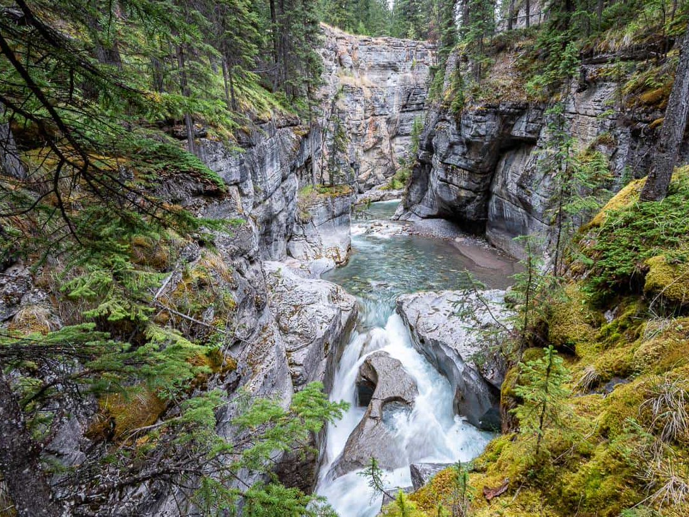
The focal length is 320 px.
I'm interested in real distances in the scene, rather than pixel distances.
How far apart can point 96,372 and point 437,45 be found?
55.2 meters

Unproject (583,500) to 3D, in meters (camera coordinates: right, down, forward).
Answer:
(2.16, 2.18, 2.87)

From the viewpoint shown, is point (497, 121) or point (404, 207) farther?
point (404, 207)

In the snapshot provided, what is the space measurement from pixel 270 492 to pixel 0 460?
1.90 meters

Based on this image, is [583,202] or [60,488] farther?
[583,202]

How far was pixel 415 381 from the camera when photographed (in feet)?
35.2

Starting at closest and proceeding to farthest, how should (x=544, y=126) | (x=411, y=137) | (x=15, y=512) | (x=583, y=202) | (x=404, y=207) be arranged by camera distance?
(x=15, y=512)
(x=583, y=202)
(x=544, y=126)
(x=404, y=207)
(x=411, y=137)

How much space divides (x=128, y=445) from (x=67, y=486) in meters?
1.20

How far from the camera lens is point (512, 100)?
19.4 meters

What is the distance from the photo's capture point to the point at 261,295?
8.43 meters

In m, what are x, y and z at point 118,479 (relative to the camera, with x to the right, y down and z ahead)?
(-1.99, 1.95, 2.82)

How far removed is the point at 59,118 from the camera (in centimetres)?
218

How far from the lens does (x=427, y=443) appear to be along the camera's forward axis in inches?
356

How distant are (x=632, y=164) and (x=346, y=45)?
41817 millimetres

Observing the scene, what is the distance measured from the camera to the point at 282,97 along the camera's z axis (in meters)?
21.5

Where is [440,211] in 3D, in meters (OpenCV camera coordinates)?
(8.45, -4.17, 28.14)

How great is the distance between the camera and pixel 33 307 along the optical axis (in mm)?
4091

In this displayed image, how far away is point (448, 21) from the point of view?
2815 cm

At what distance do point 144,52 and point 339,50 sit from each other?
3890 centimetres

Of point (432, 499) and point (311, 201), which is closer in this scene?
point (432, 499)

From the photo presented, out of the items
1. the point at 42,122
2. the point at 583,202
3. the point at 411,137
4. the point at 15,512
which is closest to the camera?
the point at 42,122

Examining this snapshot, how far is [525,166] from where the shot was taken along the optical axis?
19.3 m

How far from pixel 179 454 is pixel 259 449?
113 centimetres
